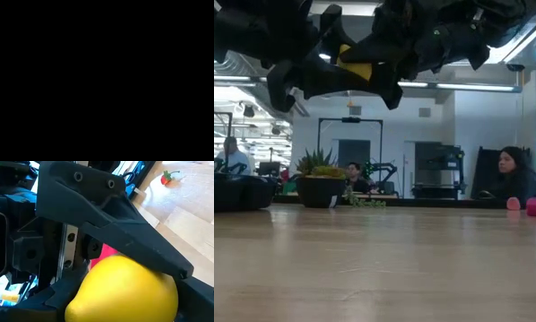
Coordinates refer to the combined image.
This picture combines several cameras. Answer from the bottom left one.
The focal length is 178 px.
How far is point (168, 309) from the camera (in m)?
0.073
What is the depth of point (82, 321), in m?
0.063
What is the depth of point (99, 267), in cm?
8.0
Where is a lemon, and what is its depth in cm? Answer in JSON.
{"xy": [122, 298], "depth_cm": 6.8}
